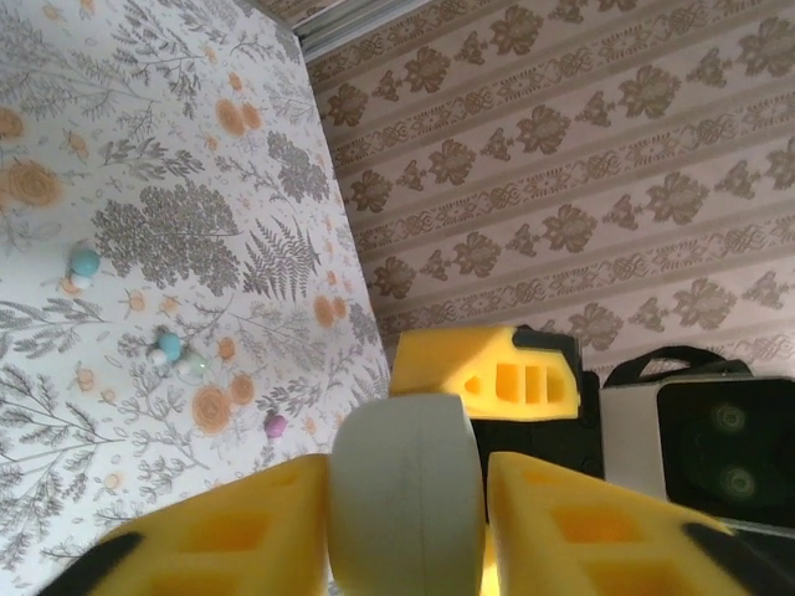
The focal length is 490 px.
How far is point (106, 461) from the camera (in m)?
0.306
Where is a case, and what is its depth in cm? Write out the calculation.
Location: (405, 497)
Edges: (329, 494), (482, 494)
Size in the image = 482 − 329 = 153 px
True size ≈ 2.7 cm
Depth = focal length × true size ÷ size in the image = 490 × 2.7 ÷ 153 = 8.6 cm
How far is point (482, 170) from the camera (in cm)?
69.8
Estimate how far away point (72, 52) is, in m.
0.355
